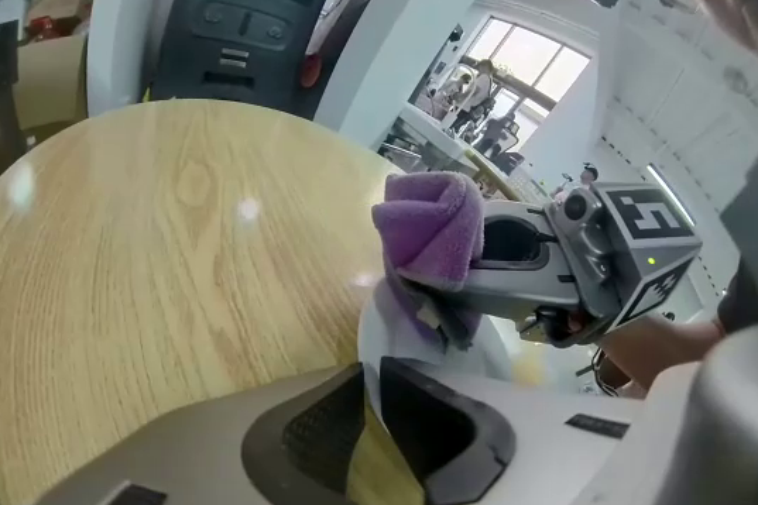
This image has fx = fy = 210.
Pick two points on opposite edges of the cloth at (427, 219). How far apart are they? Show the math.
Actual size ~ 6.2 cm
Edges: (427, 172), (427, 285)
Apparent size = 285 - 172 = 113 px
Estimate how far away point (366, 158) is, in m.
0.328
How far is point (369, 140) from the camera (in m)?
0.741
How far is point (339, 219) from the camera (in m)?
0.186
